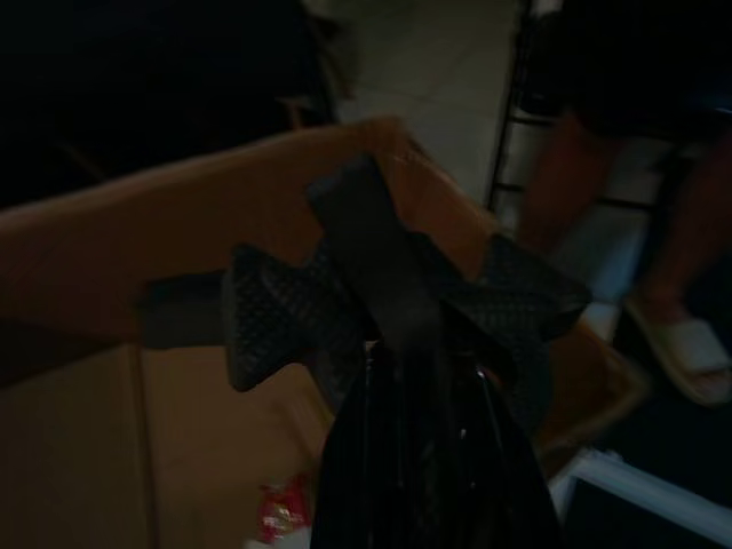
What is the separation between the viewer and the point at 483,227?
34.0 cm

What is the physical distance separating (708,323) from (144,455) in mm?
991

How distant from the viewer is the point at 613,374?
0.819 ft

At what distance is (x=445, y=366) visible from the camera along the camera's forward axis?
9.1cm

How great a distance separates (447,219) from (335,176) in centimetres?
28.2

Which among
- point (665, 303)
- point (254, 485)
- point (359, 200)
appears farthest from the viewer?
point (665, 303)

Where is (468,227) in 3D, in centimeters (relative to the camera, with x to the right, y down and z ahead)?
(7.4, -3.7, 35.5)

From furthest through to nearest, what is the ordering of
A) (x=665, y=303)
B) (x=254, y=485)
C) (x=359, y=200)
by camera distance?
(x=665, y=303) → (x=254, y=485) → (x=359, y=200)

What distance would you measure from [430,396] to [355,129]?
374 millimetres

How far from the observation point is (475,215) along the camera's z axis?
13.57 inches

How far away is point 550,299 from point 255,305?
3.01 inches

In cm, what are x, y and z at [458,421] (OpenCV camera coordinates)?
(1.5, 2.5, 8.1)

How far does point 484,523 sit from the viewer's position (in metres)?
0.069

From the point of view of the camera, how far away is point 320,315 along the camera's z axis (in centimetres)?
11.3

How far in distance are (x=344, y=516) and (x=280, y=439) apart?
320 mm

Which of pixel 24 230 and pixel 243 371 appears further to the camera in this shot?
pixel 24 230

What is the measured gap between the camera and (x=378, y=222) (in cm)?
10.5

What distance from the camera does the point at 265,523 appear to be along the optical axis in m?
0.328

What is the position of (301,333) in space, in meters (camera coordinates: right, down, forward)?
(-0.017, 0.014, 0.114)

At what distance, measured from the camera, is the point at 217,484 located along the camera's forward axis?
350 mm

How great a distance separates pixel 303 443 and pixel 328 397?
0.270m

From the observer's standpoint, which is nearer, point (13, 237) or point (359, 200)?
point (359, 200)

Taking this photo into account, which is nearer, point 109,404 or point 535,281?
point 535,281
